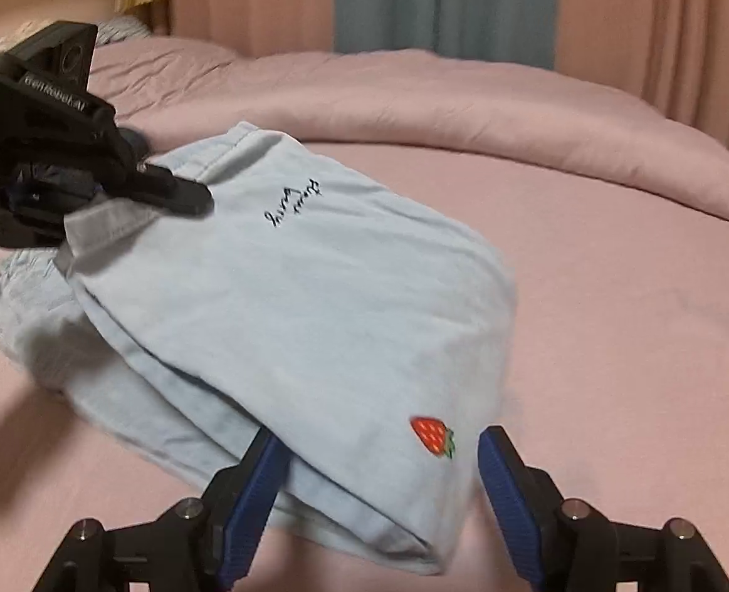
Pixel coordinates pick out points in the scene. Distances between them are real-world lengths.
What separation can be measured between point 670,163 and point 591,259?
0.263m

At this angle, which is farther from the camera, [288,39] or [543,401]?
[288,39]

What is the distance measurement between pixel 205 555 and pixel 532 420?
0.517 feet

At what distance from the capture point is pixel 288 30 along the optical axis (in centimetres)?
115.4

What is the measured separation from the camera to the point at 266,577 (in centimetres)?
12.1

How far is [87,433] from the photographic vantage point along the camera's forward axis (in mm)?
173

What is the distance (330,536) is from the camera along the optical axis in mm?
130

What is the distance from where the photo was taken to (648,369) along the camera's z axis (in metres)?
0.186

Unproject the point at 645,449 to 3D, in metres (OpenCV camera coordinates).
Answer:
(0.142, 0.074, 0.145)

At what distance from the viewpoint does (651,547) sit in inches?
2.15

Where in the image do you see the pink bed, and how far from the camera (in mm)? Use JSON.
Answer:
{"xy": [667, 365], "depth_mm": 186}

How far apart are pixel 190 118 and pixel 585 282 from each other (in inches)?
24.95

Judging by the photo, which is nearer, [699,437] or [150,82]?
[699,437]

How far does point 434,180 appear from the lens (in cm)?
40.3

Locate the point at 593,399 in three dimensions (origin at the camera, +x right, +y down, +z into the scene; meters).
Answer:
(0.123, 0.053, 0.174)

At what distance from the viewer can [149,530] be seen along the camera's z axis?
0.066 m

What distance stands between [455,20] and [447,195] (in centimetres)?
98.5

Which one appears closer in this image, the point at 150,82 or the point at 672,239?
the point at 672,239

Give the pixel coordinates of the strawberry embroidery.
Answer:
[434,435]
